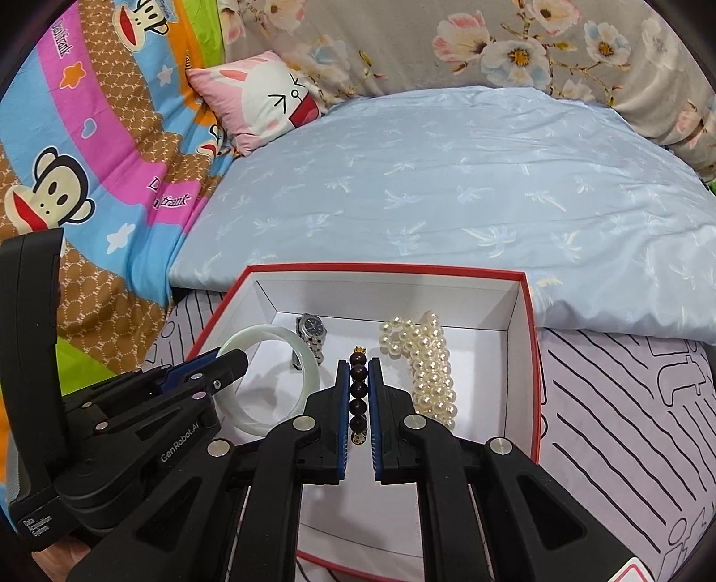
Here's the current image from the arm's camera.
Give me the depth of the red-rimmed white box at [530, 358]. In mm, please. 129 mm
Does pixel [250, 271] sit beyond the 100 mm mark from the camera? yep
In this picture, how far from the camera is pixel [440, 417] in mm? 162 mm
